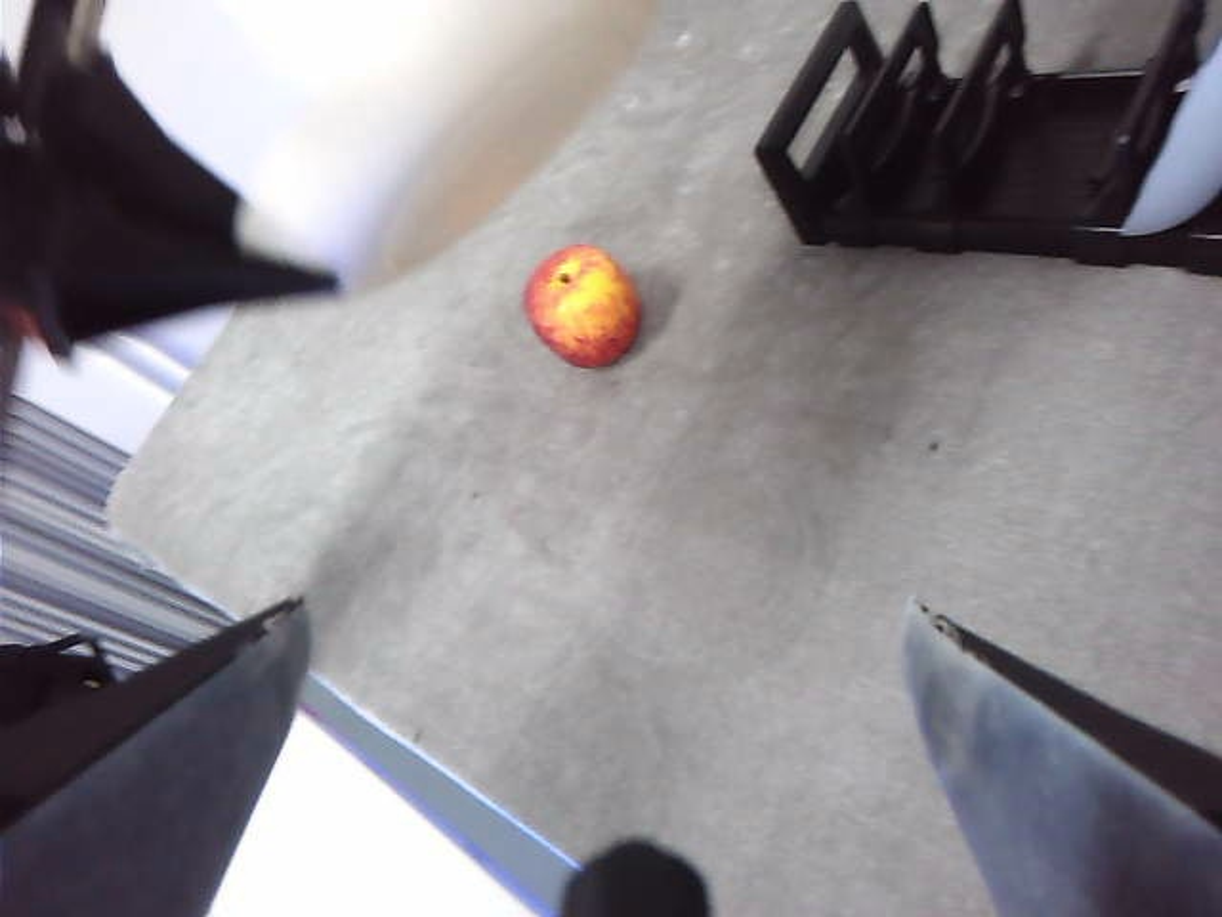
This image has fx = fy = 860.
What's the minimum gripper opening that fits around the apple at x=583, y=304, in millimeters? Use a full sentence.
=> The span of the apple at x=583, y=304 from edge to edge is 77 millimeters.
